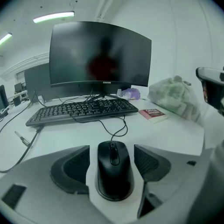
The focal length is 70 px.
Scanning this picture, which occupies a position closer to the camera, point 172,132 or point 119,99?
point 172,132

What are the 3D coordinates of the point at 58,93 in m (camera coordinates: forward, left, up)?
(0.371, 0.366, 0.125)

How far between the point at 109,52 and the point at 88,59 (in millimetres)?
117

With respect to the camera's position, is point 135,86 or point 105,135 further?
point 135,86

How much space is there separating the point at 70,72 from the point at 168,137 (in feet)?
1.597

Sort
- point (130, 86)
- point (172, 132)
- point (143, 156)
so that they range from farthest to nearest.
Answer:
1. point (130, 86)
2. point (172, 132)
3. point (143, 156)

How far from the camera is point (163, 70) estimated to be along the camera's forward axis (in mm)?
455

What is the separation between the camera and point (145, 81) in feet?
1.372

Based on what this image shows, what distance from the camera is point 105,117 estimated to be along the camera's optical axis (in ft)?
0.791

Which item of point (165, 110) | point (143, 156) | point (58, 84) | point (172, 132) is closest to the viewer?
point (143, 156)

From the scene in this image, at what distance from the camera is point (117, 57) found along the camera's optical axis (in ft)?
0.993

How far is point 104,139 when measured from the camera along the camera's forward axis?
0.512 feet

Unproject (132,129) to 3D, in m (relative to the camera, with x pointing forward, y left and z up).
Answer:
(0.194, -0.064, -0.055)

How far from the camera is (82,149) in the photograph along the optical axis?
0.229 feet

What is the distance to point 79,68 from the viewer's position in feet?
0.904

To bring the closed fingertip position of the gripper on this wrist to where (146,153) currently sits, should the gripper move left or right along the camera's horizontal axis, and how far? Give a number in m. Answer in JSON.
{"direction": "right", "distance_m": 0.027}

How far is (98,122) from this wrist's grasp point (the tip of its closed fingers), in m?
0.117

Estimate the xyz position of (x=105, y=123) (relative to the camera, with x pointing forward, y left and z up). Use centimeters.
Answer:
(21.2, 1.9, -3.8)

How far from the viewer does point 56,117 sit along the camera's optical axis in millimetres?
174

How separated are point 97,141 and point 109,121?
8.9 cm

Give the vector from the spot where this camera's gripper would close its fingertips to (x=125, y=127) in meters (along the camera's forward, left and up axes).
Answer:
(0.091, -0.033, 0.005)

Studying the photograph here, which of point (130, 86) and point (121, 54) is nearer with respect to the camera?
point (121, 54)

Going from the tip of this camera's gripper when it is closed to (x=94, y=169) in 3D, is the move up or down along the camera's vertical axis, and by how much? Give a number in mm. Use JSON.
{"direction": "down", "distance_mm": 50}

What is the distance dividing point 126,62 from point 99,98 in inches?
11.13

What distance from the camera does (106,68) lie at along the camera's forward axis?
316 millimetres

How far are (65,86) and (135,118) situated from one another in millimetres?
463

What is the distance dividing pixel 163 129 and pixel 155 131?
0.038m
